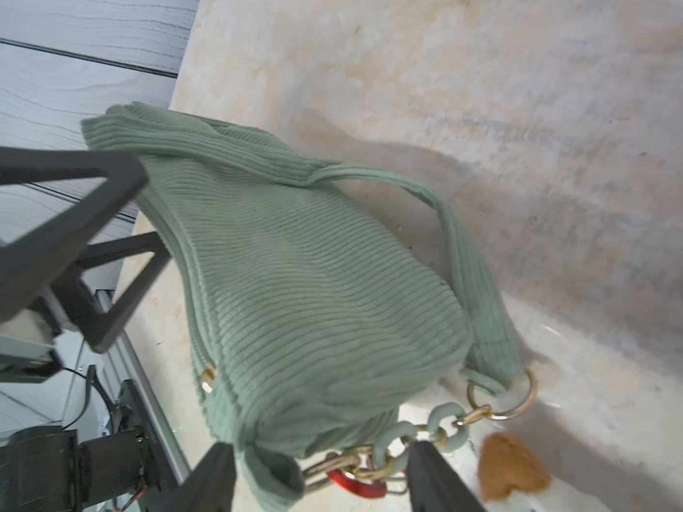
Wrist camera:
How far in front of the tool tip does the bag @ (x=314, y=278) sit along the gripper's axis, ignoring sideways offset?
~6.0 cm.
